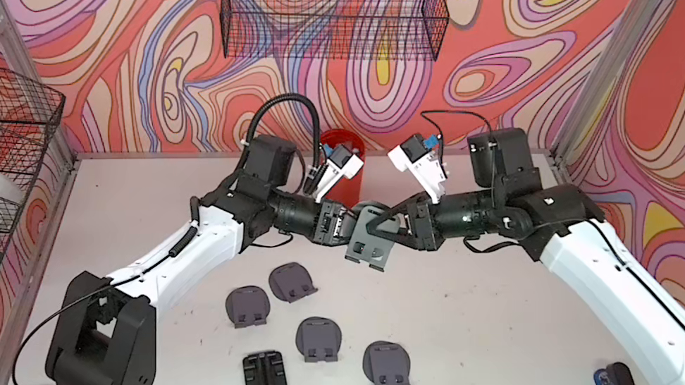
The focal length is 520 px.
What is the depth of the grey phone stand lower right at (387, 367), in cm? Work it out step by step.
True span ~ 8.9 cm
Endpoints: (361, 367), (413, 367)
Span in the image = 413 - 361 = 52 px
Distance = focal length * true span / span in the image = 520 * 8.9 / 52 = 89.0 cm
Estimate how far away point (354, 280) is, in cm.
101.0
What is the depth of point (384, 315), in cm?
96.5
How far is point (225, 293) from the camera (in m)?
0.990
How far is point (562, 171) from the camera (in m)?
1.258
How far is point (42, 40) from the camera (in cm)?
102.4
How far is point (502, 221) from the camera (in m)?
0.577
